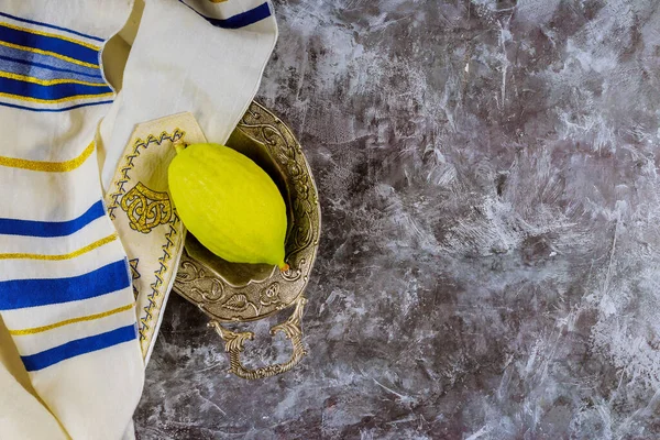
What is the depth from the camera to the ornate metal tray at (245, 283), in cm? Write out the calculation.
Edges: (265, 107), (230, 372)
True size across the view ≈ 30.1 cm
Size in the image = √((265 − 230)² + (372 − 107)²) = 267 px
Focal length ≈ 580 px
Distance = focal length × true size ÷ size in the image = 580 × 30.1 ÷ 267 = 65.4 cm
